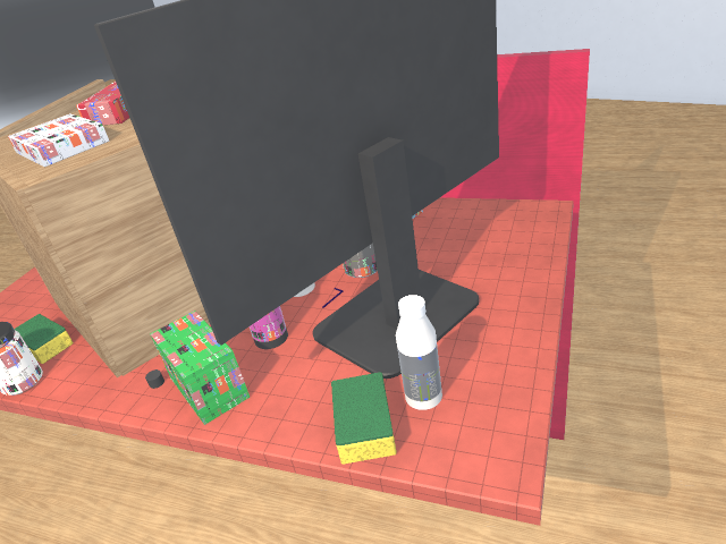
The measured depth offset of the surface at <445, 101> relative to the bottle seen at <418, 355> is 4.9 inches.
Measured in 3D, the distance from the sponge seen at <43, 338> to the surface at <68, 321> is 3.8 inches.
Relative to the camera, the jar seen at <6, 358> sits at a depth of 32.3 inches.
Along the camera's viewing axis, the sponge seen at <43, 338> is 35.8 inches out.
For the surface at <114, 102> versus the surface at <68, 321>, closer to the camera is the surface at <114, 102>.
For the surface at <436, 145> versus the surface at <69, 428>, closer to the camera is the surface at <436, 145>.
